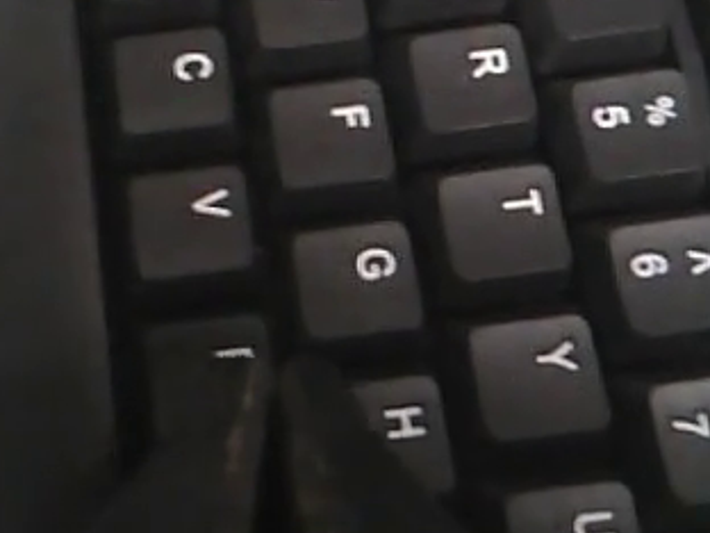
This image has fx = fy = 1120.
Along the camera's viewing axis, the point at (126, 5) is 14.4 cm out.
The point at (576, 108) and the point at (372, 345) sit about 4.0 cm from each other.
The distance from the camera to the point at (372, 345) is 13.6 cm.
